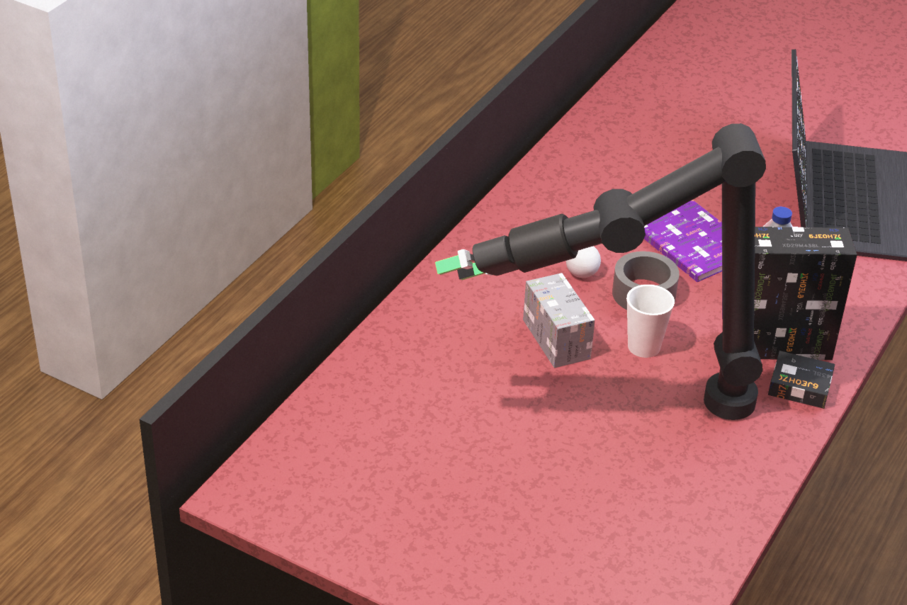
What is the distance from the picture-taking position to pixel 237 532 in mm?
2303

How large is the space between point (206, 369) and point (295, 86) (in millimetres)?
1827

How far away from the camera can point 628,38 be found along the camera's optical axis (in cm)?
336.2

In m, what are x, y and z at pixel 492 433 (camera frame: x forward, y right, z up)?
(2.467, 0.057, -0.192)

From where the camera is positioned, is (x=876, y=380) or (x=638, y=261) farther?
(x=876, y=380)

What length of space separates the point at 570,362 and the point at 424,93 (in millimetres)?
2315

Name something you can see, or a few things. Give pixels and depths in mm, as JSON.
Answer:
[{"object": "box", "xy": [558, 320], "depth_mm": 2544}]

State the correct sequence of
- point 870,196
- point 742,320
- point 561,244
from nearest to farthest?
point 561,244, point 742,320, point 870,196

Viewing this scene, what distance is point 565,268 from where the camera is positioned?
2771 millimetres

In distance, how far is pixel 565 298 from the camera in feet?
8.48

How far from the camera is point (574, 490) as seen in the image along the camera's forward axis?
238.4 cm

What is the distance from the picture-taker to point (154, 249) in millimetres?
3745

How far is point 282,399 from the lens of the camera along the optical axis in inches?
100.72

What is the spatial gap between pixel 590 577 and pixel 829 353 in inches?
23.64

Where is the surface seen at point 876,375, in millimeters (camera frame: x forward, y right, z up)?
(3919, 984, -171)

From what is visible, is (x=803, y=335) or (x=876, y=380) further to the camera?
(x=876, y=380)

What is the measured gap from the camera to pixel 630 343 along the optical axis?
2.60m

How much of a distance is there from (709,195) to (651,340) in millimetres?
459
